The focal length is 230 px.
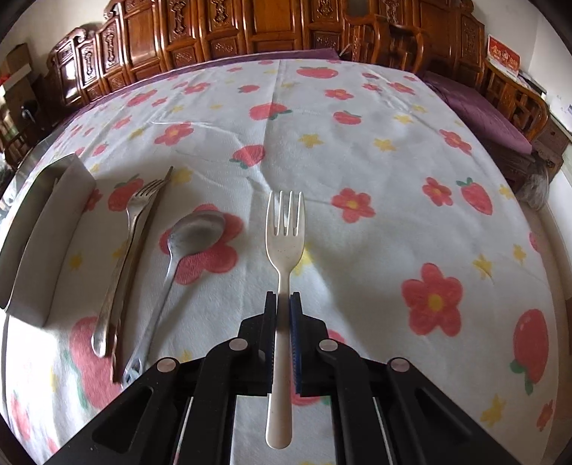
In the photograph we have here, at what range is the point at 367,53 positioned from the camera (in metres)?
0.522

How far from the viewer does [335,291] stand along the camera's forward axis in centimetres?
14.3

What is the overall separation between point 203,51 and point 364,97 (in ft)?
3.391

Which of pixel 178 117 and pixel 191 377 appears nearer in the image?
pixel 191 377

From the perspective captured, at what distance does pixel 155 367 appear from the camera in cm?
5.9

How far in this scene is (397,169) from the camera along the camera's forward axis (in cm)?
20.4

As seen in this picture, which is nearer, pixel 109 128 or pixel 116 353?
pixel 116 353

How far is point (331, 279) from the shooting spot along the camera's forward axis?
0.148 meters

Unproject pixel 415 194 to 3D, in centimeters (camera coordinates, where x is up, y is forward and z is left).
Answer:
(3.6, 18.7, -11.9)

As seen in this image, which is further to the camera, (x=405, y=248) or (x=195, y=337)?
(x=405, y=248)

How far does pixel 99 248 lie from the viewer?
16.9 centimetres

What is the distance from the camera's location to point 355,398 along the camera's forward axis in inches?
2.00

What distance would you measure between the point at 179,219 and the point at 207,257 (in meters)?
0.050

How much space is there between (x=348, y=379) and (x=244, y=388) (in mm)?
34

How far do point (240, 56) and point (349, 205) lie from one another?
106.4 centimetres

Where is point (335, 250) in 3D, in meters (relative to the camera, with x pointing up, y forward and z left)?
(-0.012, 0.159, -0.035)

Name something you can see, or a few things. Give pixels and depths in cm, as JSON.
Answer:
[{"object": "metal spoon", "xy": [194, 234], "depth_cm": 16.3}, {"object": "dark chopstick", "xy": [134, 255], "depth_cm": 16.2}, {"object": "metal fork", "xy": [134, 222], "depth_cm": 16.8}, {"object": "white plastic fork", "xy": [285, 237], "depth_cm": 15.2}, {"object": "flowered tablecloth", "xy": [359, 147], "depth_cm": 22.2}]

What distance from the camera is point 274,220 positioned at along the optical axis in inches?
6.30
